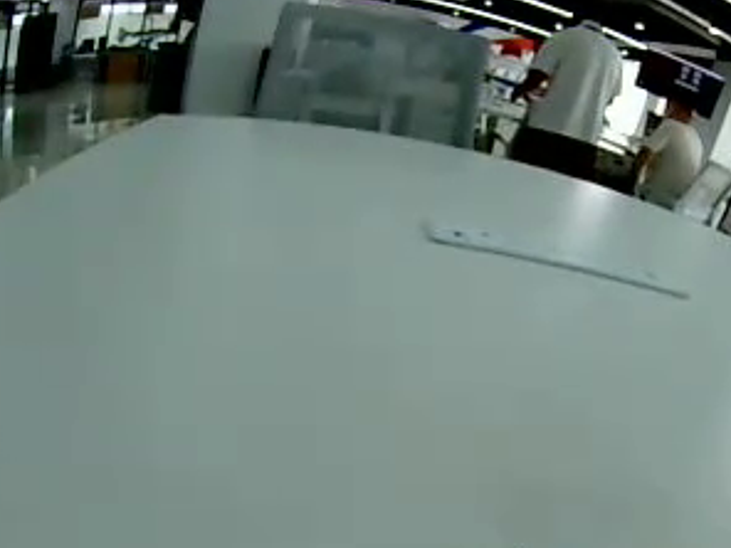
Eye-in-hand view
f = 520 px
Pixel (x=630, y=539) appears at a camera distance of 17.5 cm.
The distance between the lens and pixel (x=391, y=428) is 22.2 cm.
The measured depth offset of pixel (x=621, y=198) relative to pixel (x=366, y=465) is 70.3 cm.
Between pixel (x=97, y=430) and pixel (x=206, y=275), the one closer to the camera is pixel (x=97, y=430).
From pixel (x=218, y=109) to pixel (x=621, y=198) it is 412.5 cm.
